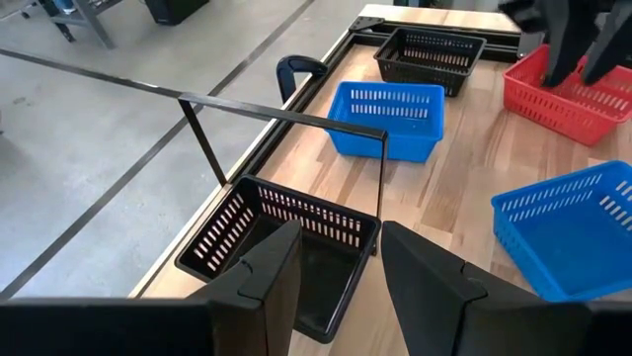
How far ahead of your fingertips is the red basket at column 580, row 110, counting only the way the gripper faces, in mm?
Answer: 312 millimeters more.
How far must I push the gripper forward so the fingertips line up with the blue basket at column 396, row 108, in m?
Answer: About 0.410 meters along the axis.
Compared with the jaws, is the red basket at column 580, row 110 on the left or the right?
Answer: Right, judging by the image.
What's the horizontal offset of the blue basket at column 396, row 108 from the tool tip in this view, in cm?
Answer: About 11.0 centimeters right.
